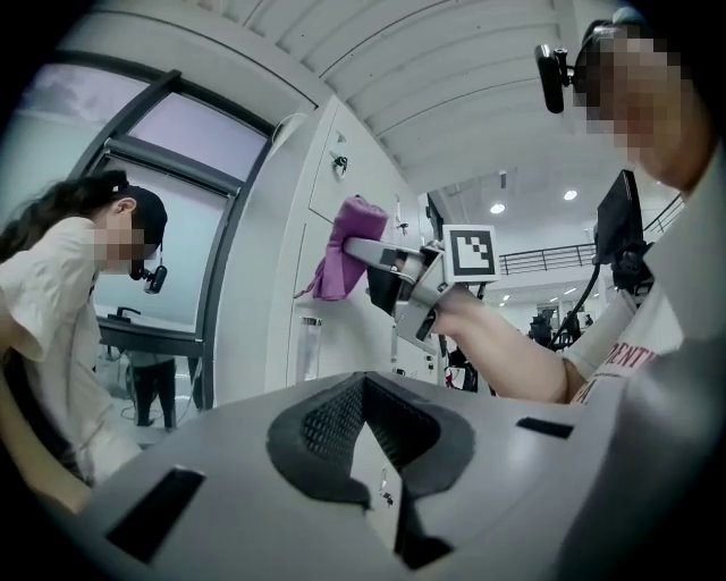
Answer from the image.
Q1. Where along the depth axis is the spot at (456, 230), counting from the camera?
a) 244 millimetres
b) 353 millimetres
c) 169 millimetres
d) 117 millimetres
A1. c

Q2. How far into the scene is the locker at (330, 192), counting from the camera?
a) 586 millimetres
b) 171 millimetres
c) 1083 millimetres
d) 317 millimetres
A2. d

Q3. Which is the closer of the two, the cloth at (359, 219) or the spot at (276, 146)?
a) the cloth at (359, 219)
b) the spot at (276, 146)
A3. a

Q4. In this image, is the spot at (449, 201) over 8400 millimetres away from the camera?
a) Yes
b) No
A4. b

